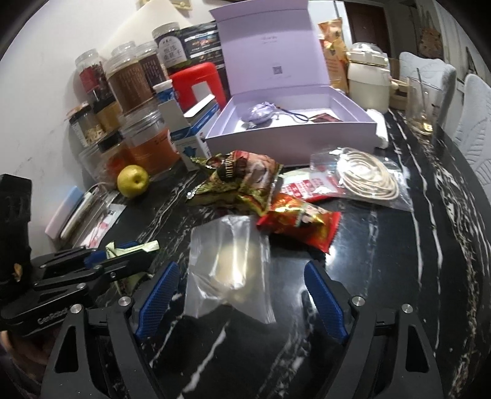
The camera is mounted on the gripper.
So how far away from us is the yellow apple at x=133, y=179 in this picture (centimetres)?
25.1

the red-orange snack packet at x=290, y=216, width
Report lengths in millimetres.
30

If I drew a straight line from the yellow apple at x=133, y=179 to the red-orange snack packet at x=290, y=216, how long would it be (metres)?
0.234

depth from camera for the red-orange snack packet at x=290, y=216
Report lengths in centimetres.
14.2

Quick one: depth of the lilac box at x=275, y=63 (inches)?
12.3

